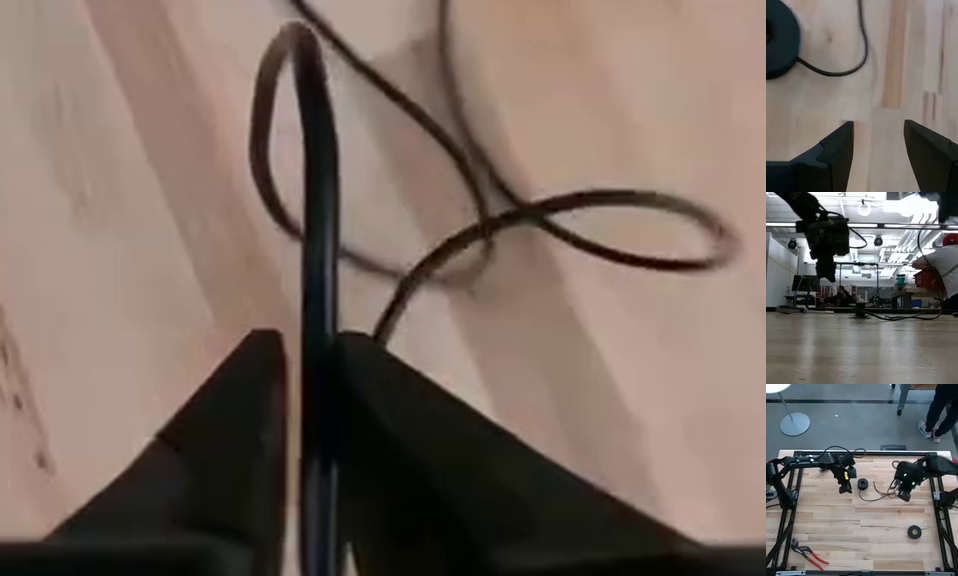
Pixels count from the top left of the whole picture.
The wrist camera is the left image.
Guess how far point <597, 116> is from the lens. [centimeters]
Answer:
32.2 centimeters
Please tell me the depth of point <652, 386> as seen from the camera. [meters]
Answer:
0.332 meters
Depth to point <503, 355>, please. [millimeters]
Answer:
331 millimeters
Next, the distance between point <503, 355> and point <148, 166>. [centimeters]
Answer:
15.4 centimeters
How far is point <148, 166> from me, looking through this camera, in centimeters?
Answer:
32.1 centimeters
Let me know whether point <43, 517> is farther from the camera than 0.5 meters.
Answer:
No
